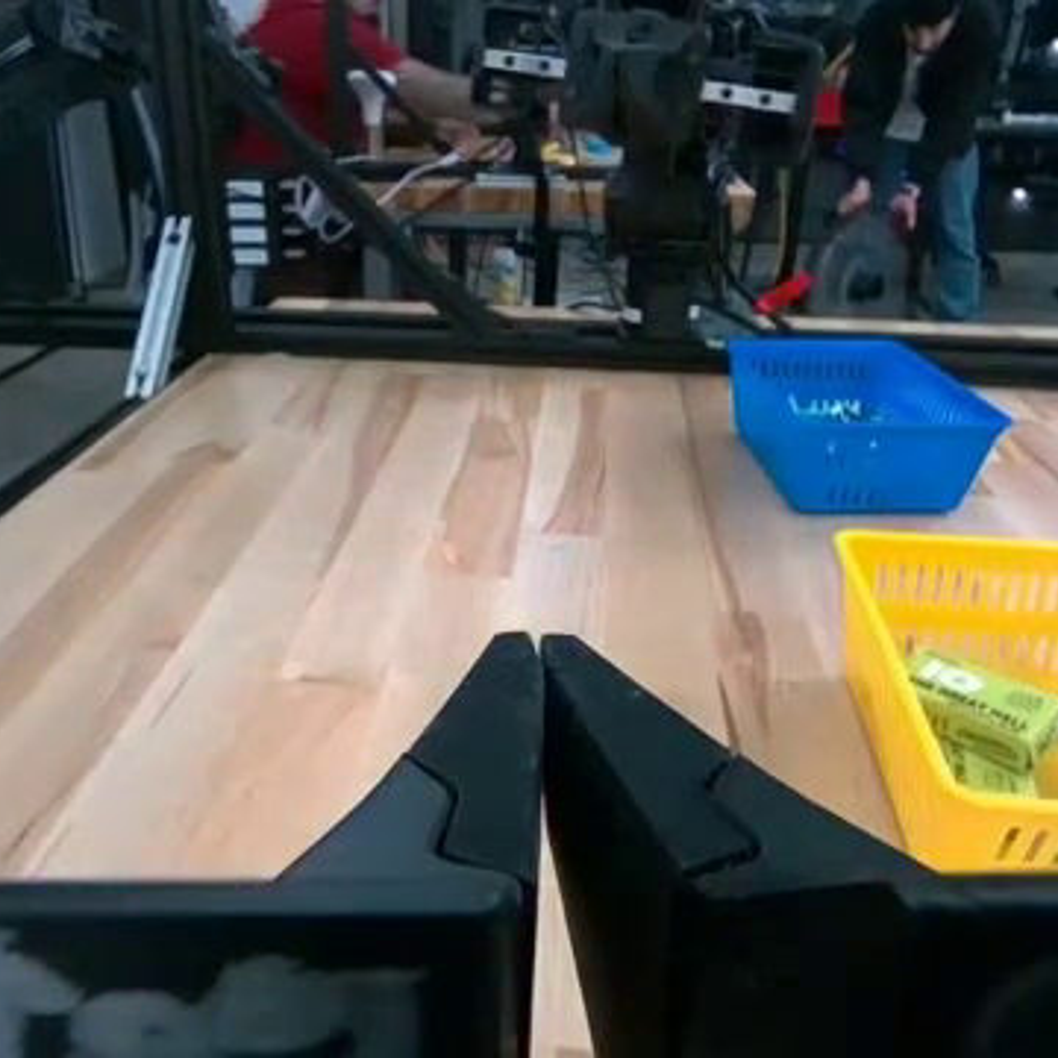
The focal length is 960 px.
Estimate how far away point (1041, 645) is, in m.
0.359
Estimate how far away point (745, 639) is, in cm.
39.7
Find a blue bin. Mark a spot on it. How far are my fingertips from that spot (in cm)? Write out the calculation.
Where the fingertips would meet: at (555, 690), depth ≈ 10.9 cm
Blue bin: at (871, 436), depth ≈ 47.5 cm
Ahead = object depth − fingertip depth = 47.5 − 10.9 = 36.6 cm
Right of the fingertips ≈ 19.4 cm
Down from the fingertips ≈ -6.4 cm
Straight-line distance = √(ahead² + right² + down²) = √(36.6² + 19.4² + (-6.4)²) = 41.9 cm
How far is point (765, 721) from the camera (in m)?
0.347
